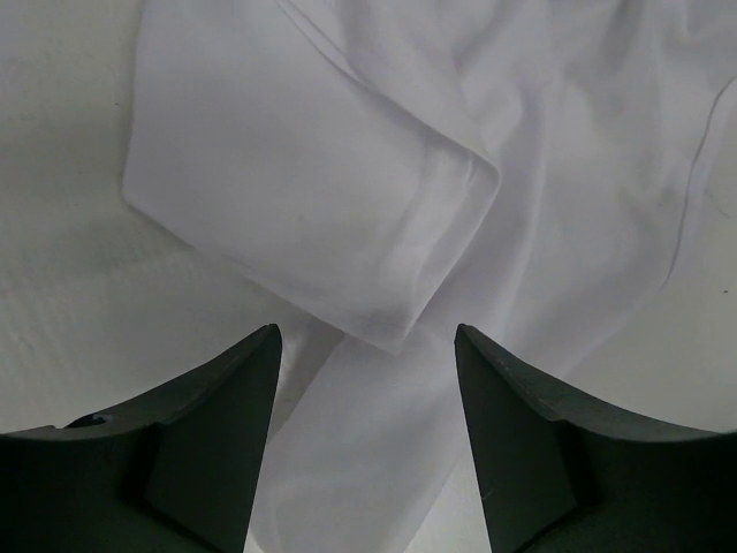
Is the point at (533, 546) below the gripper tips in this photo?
Yes.
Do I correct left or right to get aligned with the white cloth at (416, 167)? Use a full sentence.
To grasp the white cloth at (416, 167), the jaws have to slide right.
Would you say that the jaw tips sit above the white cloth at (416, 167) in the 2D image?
No.
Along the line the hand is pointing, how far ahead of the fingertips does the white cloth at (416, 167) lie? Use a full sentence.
Counting only the direction the gripper points, the white cloth at (416, 167) is ahead of the jaw tips by 89 millimeters.
